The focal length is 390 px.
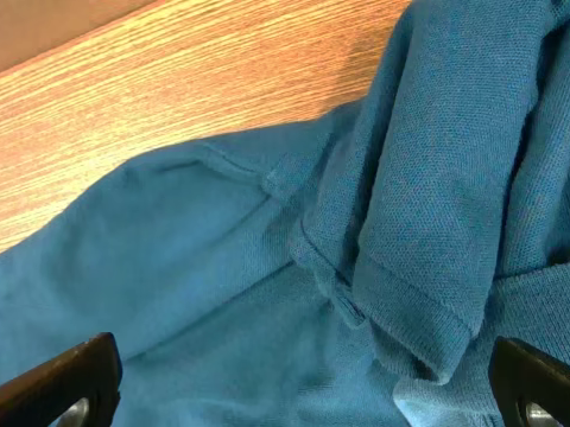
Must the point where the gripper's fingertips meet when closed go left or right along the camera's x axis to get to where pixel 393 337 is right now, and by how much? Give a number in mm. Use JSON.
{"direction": "right", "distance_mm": 32}

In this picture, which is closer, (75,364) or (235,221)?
(75,364)

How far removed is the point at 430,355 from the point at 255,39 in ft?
0.598

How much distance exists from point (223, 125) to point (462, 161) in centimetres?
13.7

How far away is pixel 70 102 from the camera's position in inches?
10.07

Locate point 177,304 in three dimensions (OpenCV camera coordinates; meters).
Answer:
(-0.062, 0.053, 0.231)

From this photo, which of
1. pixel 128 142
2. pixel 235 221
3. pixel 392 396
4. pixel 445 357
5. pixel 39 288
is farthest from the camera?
pixel 39 288

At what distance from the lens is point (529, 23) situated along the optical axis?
132 millimetres

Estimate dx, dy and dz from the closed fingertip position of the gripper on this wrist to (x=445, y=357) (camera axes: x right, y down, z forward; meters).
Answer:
(0.046, 0.013, 0.029)

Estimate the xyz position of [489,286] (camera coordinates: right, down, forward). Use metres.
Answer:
(0.073, 0.026, 0.131)

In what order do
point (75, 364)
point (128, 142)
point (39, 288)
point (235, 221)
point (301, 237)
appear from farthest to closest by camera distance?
point (39, 288), point (128, 142), point (235, 221), point (301, 237), point (75, 364)

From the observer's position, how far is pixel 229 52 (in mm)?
221

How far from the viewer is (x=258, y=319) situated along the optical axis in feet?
0.711

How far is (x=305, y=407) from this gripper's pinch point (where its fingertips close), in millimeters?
134

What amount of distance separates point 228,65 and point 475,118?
14.3cm

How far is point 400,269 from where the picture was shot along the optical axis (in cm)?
13.3

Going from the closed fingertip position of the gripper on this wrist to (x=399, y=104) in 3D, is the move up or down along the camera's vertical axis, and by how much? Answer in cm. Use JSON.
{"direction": "up", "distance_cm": 7.6}

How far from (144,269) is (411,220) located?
0.558ft

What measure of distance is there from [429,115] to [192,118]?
0.142 meters

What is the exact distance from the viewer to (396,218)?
0.136 metres

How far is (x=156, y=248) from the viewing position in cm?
23.6

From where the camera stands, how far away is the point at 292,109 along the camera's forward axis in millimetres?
210

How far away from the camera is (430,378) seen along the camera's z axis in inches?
5.20

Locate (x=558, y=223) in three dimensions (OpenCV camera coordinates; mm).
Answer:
(103, 4, 136)

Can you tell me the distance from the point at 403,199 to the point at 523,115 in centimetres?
5.3

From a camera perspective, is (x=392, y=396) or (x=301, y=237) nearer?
(x=301, y=237)

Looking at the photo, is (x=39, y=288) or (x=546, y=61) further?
(x=39, y=288)
